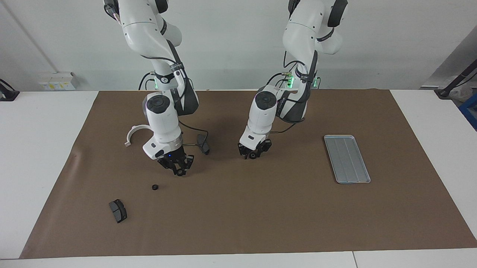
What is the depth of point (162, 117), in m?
0.66
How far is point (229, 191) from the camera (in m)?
0.91
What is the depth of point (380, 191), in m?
0.92
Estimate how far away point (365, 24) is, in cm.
164.1
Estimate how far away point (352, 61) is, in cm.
190.8
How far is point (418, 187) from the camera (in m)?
0.94
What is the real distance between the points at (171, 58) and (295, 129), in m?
0.64
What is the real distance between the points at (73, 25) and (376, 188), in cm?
203.4
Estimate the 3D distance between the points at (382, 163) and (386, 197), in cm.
15.7
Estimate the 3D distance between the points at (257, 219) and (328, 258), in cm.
26.5
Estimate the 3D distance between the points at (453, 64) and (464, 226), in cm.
216.2
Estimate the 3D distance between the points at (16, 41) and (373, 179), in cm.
240.0
